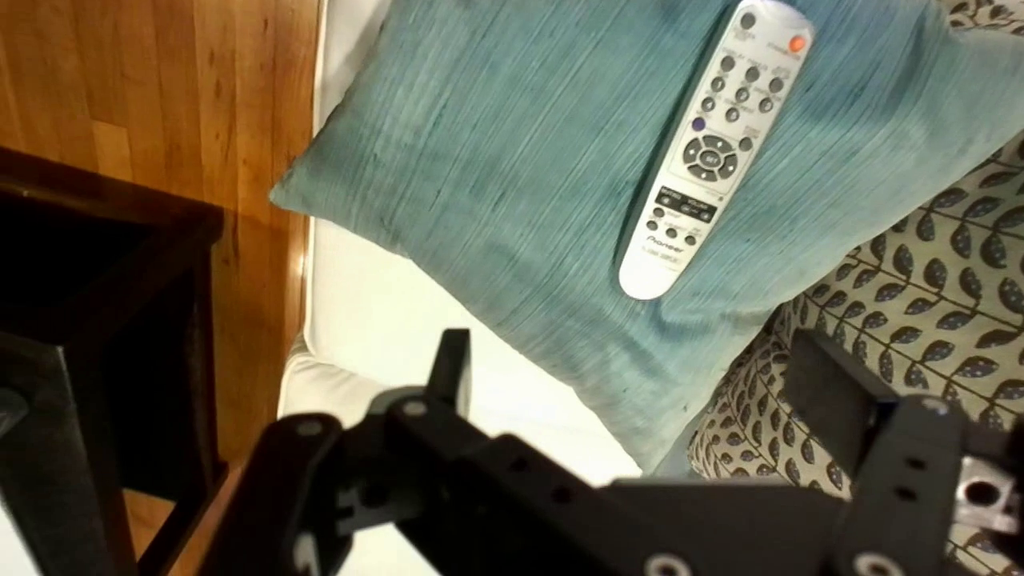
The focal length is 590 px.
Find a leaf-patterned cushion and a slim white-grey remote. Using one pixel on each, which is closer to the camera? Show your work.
Leaf-patterned cushion: pixel (915, 302), depth ≈ 35.2 cm
Slim white-grey remote: pixel (726, 114), depth ≈ 30.0 cm
Comparison: 30.0 < 35.2
Answer: slim white-grey remote
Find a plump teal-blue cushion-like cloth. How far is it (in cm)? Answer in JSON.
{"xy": [474, 161], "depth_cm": 34.1}
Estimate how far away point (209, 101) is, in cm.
100.9
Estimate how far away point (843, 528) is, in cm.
7.6
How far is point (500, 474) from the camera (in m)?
0.088
